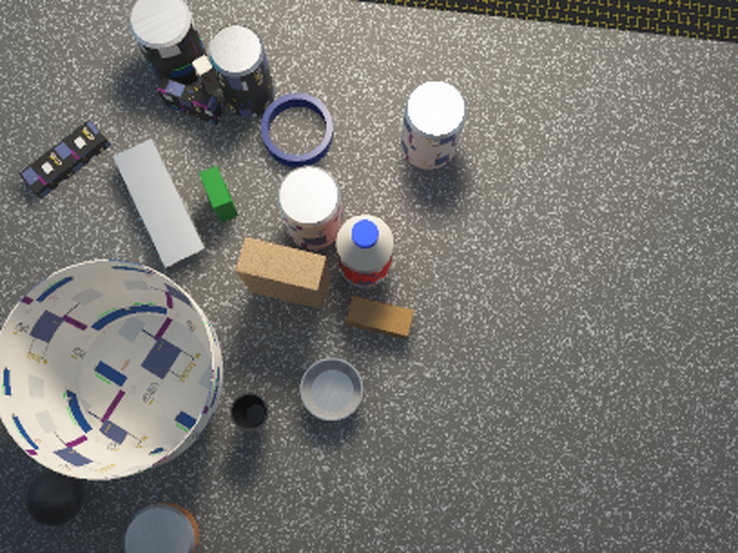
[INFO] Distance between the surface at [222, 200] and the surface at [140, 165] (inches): 5.0 in
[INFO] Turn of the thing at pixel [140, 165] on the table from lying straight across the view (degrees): 64 degrees
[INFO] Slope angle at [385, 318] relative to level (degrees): 1 degree
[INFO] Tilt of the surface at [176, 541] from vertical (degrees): 90 degrees
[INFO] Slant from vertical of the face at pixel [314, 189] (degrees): 90 degrees
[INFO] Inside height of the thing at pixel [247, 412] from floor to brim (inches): 2.3 in
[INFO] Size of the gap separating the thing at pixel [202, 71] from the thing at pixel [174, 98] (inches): 0.6 in
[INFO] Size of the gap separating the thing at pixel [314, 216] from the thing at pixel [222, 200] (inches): 2.4 in
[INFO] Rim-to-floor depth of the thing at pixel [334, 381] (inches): 1.1 in
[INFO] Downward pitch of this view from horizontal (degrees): 78 degrees
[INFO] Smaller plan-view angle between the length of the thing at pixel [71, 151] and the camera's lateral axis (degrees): 41 degrees
